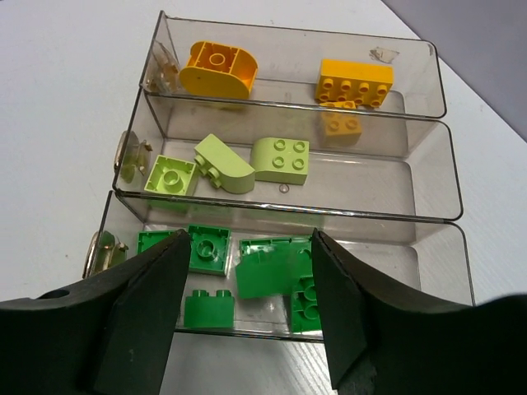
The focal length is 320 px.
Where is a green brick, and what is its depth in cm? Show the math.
Pixel: (278, 160)
Opposite edges: (250, 157), (308, 163)
Span in the image = √((308 - 250)² + (163 - 157)²) = 58 px
Actual span ≈ 4.9 cm
Distance = focal length · actual span / span in the image = 320 · 4.9 / 58 = 27.0 cm
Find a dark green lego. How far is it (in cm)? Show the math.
Pixel: (206, 310)
Opposite edges: (184, 309), (234, 309)
Span in the image = 234 - 184 = 50 px
Actual span ≈ 3.2 cm
Distance = focal length · actual span / span in the image = 320 · 3.2 / 50 = 20.5 cm
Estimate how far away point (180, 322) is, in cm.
21.8
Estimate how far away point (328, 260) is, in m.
0.116
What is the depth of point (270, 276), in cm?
21.9
